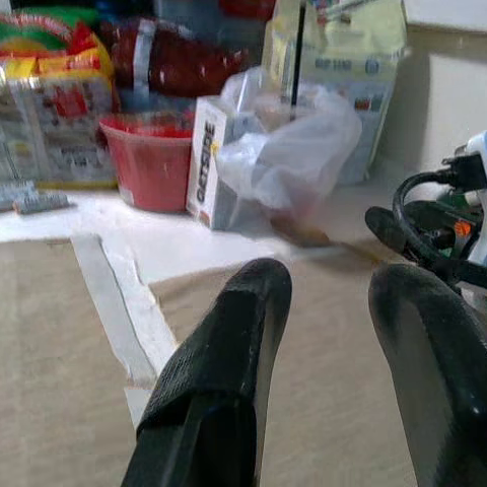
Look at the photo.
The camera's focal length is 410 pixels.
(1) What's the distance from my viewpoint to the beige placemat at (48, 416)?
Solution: 21.9 cm
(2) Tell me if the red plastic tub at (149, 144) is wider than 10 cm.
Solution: No
